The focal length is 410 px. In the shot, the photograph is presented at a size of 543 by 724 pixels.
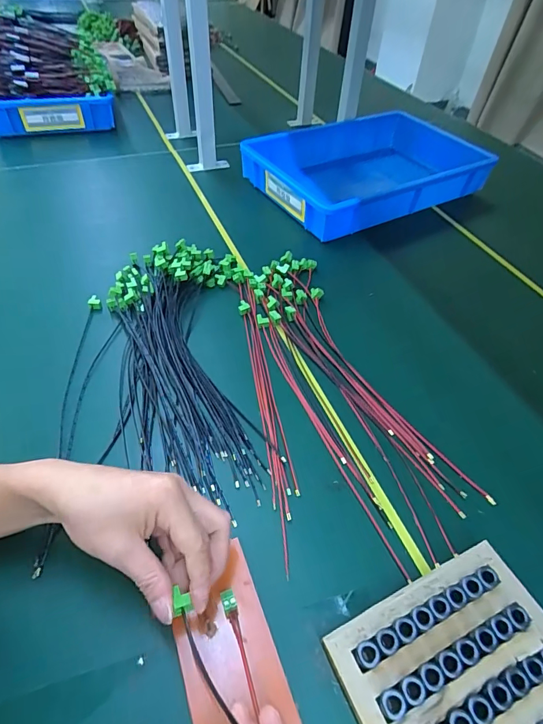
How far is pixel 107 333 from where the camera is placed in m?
0.55

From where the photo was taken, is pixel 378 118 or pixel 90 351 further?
pixel 378 118

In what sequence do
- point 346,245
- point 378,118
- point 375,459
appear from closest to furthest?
point 375,459
point 346,245
point 378,118

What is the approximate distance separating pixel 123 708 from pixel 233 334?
40.4 cm

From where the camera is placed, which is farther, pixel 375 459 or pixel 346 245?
pixel 346 245

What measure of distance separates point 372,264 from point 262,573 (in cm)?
48.7

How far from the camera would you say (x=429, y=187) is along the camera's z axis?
0.75 metres

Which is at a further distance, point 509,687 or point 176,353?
point 176,353

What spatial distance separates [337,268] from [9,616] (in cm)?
58.2

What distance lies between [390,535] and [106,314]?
0.45m

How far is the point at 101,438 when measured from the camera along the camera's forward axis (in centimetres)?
44.5

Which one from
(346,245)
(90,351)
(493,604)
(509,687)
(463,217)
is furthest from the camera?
(463,217)

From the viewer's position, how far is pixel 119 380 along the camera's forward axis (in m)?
0.50

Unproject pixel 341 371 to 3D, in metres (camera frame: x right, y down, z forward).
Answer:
(0.091, 0.012, 0.535)

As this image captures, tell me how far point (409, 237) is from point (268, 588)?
61.0 cm

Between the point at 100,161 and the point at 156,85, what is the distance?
471 mm

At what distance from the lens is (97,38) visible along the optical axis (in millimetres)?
1394

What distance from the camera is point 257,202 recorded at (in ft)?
2.72

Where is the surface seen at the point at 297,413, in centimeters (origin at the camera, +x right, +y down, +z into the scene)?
(3.1, 6.0, 48.3)

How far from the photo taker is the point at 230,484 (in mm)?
423

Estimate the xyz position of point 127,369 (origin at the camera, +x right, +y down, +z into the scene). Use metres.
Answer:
(-0.178, 0.010, 0.513)

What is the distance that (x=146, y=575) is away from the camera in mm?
306

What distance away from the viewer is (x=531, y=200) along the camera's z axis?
3.047 ft
